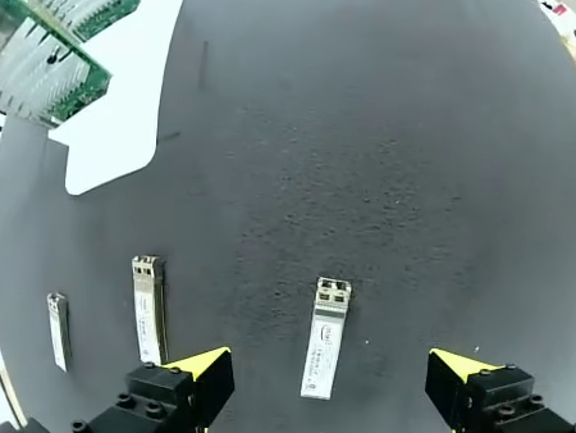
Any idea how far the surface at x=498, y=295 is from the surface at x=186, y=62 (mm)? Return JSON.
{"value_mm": 227}
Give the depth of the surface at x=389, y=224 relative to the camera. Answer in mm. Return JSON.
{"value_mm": 116}
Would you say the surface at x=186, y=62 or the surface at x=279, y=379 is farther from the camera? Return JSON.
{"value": "surface at x=186, y=62"}
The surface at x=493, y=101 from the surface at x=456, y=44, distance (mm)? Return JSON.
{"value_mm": 48}
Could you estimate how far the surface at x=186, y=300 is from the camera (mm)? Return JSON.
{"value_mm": 122}
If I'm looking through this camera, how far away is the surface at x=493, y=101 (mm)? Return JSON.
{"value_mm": 118}
